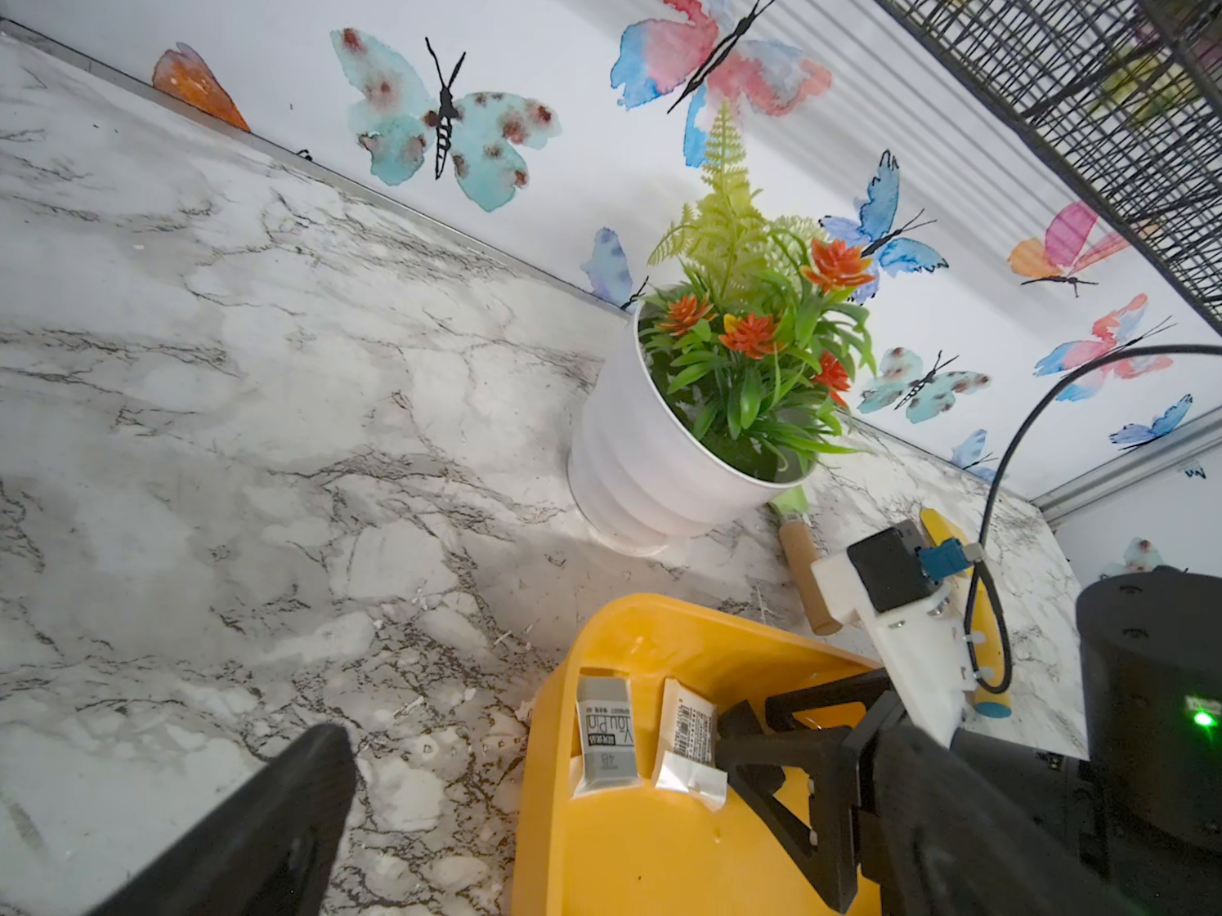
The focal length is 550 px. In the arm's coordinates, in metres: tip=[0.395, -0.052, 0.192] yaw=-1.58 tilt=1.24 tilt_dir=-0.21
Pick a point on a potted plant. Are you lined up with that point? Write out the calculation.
Potted plant: at (714, 410)
Where the gripper would land if it went straight down: (374, 858)
Gap right in the image ≈ 0.092 m
Gap up in the image ≈ 0.164 m
Image right, in the arm's axes = (cos(yaw), sin(yaw)) = (cos(-1.58), sin(-1.58)) = (-0.009, -1.000)
Image up, in the arm's axes = (-sin(yaw), cos(yaw)) = (1.000, -0.009)
Move = gap right × image right + gap up × image up = 0.092 × (-0.009, -1.000) + 0.164 × (1.000, -0.009) = (0.163, -0.093) m
Target = tip + move = (0.395, -0.052) + (0.163, -0.093) = (0.558, -0.145) m
Distance to move = √(0.163² + (-0.093)²) = 0.188 m
Lined up (within 0.02 m)? 0.188 ≥ 0.02, so no
